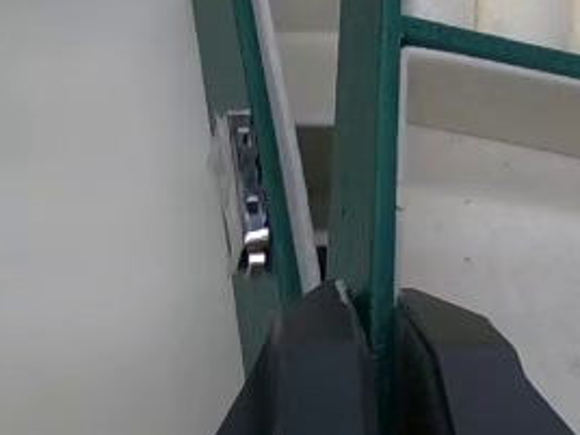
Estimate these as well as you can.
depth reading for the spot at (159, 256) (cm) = 22.7
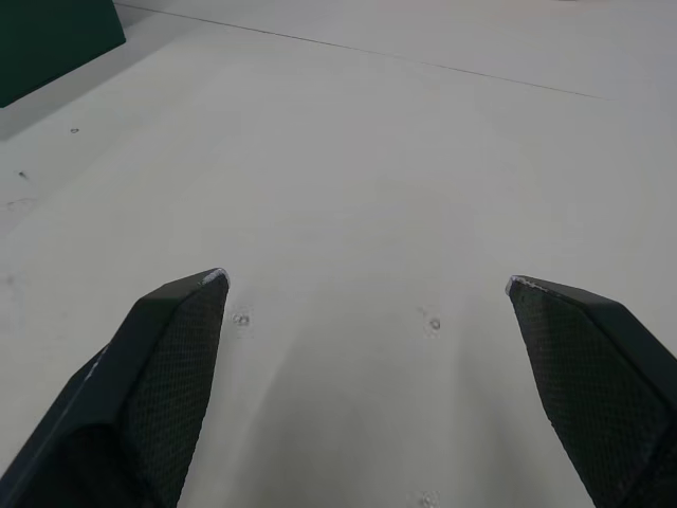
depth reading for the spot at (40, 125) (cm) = 20.1
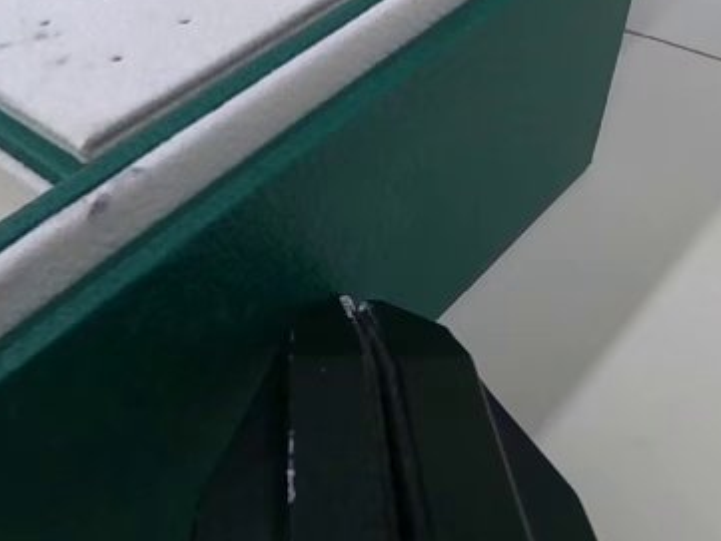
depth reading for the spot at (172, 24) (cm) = 9.3
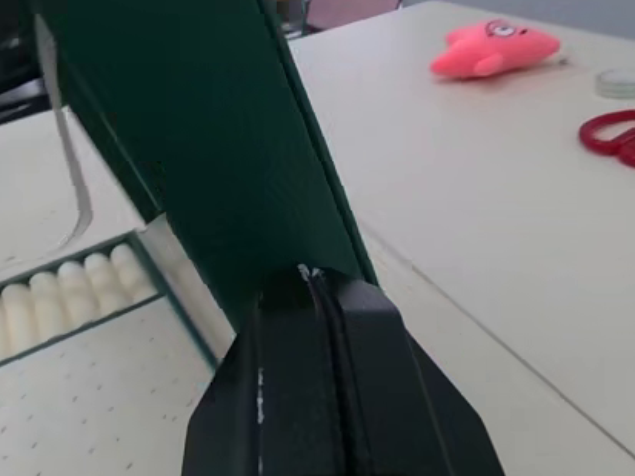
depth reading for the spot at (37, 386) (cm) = 23.6
